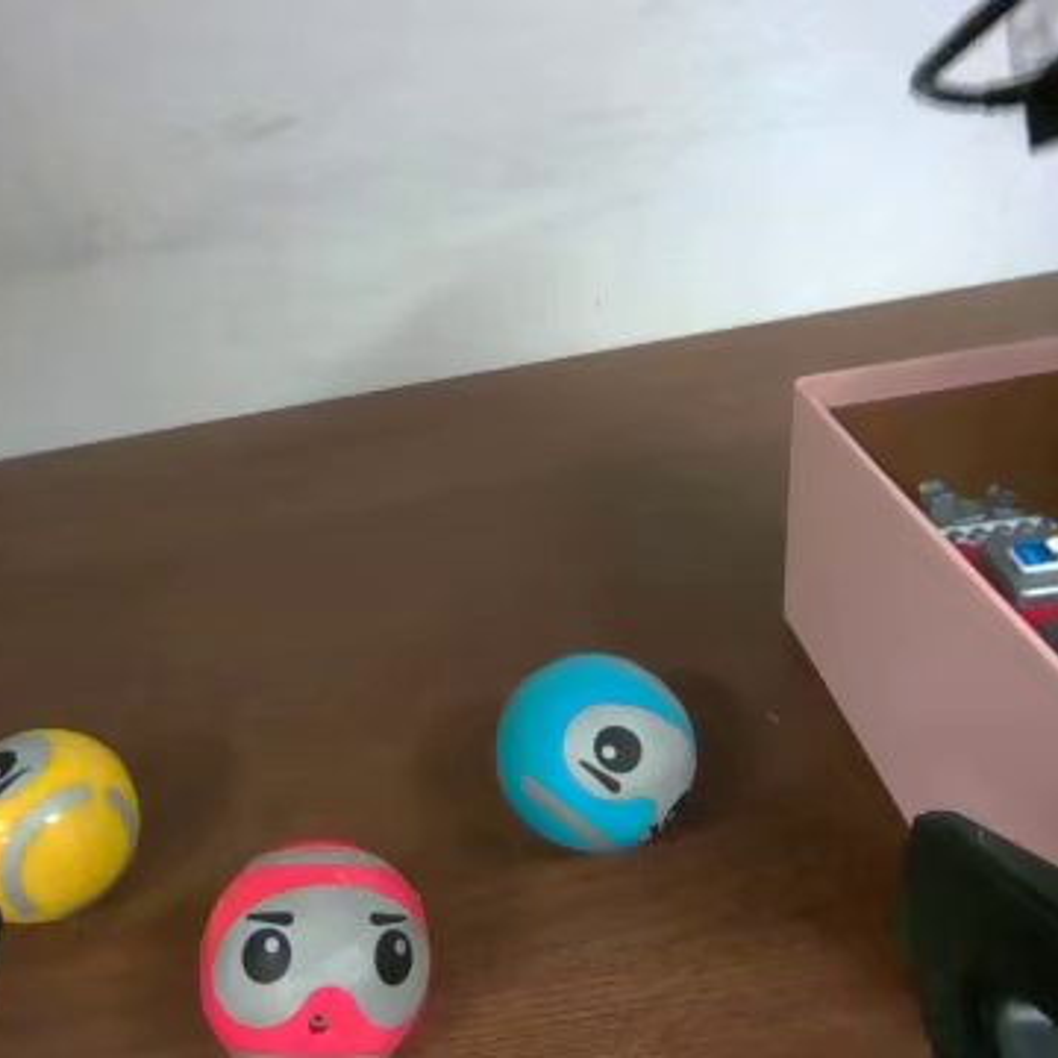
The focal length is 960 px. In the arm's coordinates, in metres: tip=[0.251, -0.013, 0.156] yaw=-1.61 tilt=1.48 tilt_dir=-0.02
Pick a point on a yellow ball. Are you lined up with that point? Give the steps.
Yellow ball: at (42, 794)
Where the gripper would land if lowered straight down: below the picture
Gap right in the picture ~ -0.137 m
Gap up in the picture ~ 0.132 m
Picture right, in the arm's axes = (cos(yaw), sin(yaw)) = (cos(-1.61), sin(-1.61)) = (-0.039, -0.999)
Picture up, in the arm's axes = (-sin(yaw), cos(yaw)) = (0.999, -0.039)
Move = gap right * picture right + gap up * picture up = -0.137 * (-0.039, -0.999) + 0.132 * (0.999, -0.039) = (0.137, 0.132) m
Target = tip + move = (0.251, -0.013) + (0.137, 0.132) = (0.388, 0.119) m
Length of the move = sqrt(0.137**2 + 0.132**2) = 0.190 m
Lined up (within 0.02 m)? 0.190 >= 0.02, so no
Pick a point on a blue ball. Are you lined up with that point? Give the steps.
Blue ball: at (598, 745)
Where the gripper would land if lowered straight down: below the picture
Gap right in the picture ~ 0.024 m
Gap up in the picture ~ 0.130 m
Picture right, in the arm's axes = (cos(yaw), sin(yaw)) = (cos(-1.61), sin(-1.61)) = (-0.039, -0.999)
Picture up, in the arm's axes = (-sin(yaw), cos(yaw)) = (0.999, -0.039)
Move = gap right * picture right + gap up * picture up = 0.024 * (-0.039, -0.999) + 0.130 * (0.999, -0.039) = (0.129, -0.029) m
Target = tip + move = (0.251, -0.013) + (0.129, -0.029) = (0.380, -0.042) m
Length of the move = sqrt(0.129**2 + (-0.029)**2) = 0.132 m
Lined up (within 0.02 m)? 0.132 >= 0.02, so no
